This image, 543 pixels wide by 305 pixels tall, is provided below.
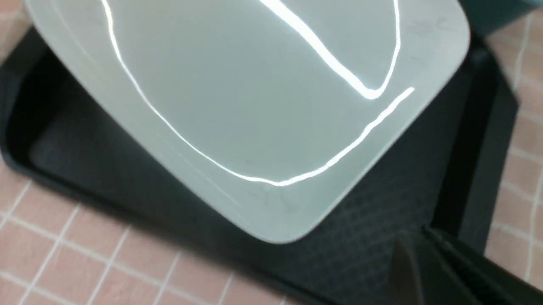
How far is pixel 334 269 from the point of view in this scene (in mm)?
330

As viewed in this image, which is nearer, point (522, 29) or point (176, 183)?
point (176, 183)

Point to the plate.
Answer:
(254, 84)

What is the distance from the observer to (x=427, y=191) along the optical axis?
35.8 centimetres

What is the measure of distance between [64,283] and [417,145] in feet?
1.089

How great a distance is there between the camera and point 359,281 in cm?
32.9

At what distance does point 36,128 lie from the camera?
342 mm

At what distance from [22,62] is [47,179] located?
102 mm

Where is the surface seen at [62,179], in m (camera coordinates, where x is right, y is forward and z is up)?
(-0.186, 0.333, -0.017)

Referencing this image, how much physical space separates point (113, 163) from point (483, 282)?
1.052 feet

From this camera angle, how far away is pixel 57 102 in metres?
0.351

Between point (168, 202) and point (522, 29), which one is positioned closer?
point (168, 202)

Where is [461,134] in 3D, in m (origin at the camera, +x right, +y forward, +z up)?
(0.176, 0.374, 0.024)

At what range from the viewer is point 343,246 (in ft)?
1.104

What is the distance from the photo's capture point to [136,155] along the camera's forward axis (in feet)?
1.129

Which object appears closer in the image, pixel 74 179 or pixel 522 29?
pixel 74 179

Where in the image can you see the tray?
(382, 220)

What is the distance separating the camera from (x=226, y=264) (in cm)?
32.3

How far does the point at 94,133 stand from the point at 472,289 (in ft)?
1.113
